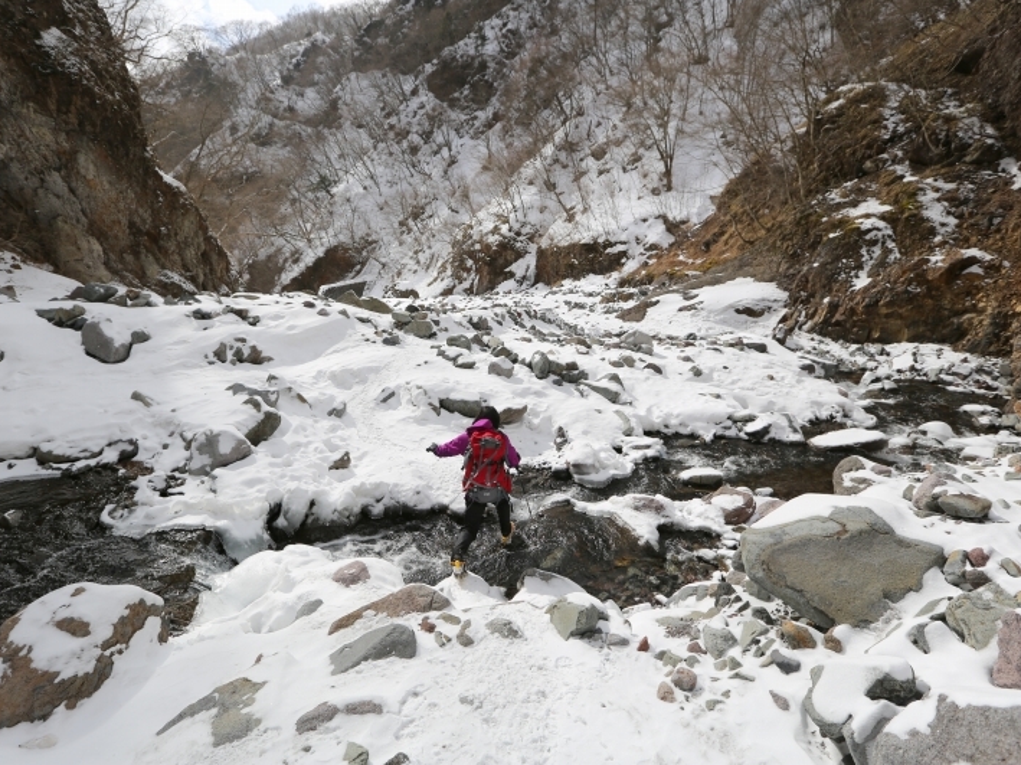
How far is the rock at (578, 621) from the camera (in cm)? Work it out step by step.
Edges: (547, 613), (602, 613)
True size ≈ 36.2 cm
Size in the image = 602 − 547 = 55 px
Focal length ≈ 490 px
Depth = focal length × true size ÷ size in the image = 490 × 36.2 ÷ 55 = 322.5 cm
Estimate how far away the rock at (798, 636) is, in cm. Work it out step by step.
Edges: (780, 628), (817, 643)
True size ≈ 24.9 cm
Size in the image = √((817 − 780)² + (643 − 628)²) = 40 px
Depth = focal length × true size ÷ size in the image = 490 × 24.9 ÷ 40 = 305.0 cm
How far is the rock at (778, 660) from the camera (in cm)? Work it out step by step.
Edges: (764, 656), (800, 668)
True size ≈ 22.0 cm
Size in the image = √((800 − 764)² + (668 − 656)²) = 38 px
Depth = focal length × true size ÷ size in the image = 490 × 22.0 ÷ 38 = 283.7 cm
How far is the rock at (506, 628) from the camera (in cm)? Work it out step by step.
Edges: (485, 625), (522, 634)
True size ≈ 25.9 cm
Size in the image = √((522 − 485)² + (634 − 625)²) = 38 px
Depth = focal length × true size ÷ size in the image = 490 × 25.9 ÷ 38 = 334.0 cm
